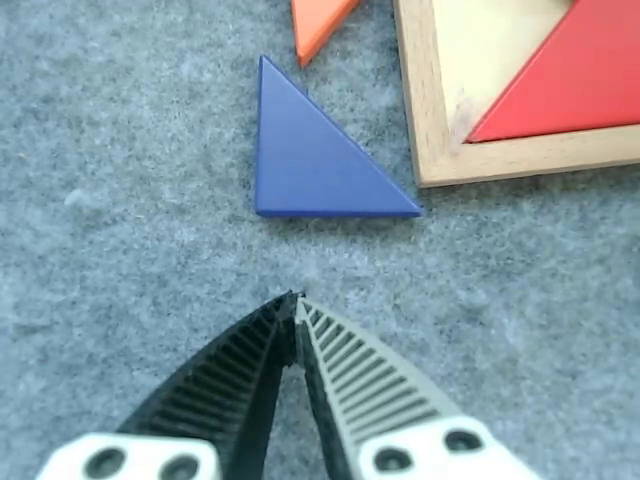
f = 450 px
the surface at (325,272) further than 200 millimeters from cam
no
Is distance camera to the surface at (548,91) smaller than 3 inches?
no
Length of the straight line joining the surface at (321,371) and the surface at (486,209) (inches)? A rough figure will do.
3 inches
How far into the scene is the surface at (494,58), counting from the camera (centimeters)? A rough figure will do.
13 centimeters
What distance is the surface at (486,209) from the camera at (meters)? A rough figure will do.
0.13 meters
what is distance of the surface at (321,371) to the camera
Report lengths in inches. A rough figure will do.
4 inches
